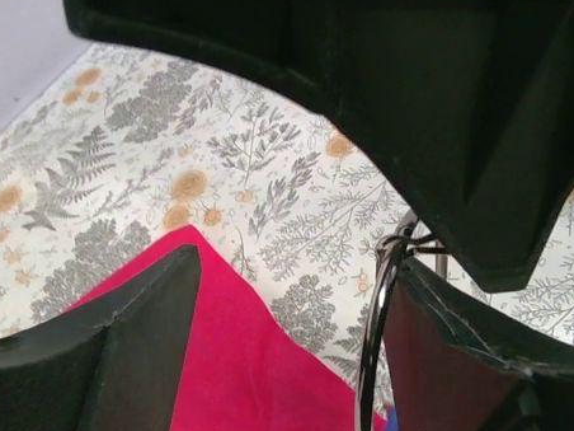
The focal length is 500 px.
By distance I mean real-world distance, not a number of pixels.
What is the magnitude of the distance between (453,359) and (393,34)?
0.184 ft

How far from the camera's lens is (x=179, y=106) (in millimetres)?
597

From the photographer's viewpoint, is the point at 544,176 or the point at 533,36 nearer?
the point at 533,36

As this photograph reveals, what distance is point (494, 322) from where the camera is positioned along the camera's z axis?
8.9 centimetres

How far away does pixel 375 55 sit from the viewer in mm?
85

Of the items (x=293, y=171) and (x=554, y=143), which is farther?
(x=293, y=171)

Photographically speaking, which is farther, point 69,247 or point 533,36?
point 69,247

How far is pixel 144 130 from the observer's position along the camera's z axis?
0.588 metres

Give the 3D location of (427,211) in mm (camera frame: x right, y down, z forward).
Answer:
(31, -1, 107)

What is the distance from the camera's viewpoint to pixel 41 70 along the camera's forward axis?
720mm

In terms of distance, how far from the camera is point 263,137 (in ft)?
1.721

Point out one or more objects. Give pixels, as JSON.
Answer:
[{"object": "keyring", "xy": [362, 375]}]

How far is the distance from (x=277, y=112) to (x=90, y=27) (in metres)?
0.486

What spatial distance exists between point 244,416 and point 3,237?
0.363 m

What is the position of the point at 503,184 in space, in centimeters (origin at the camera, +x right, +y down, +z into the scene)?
(4.8, -0.7, 10.8)

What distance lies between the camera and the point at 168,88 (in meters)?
0.626

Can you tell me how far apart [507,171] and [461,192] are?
11 mm

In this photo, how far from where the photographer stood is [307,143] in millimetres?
504
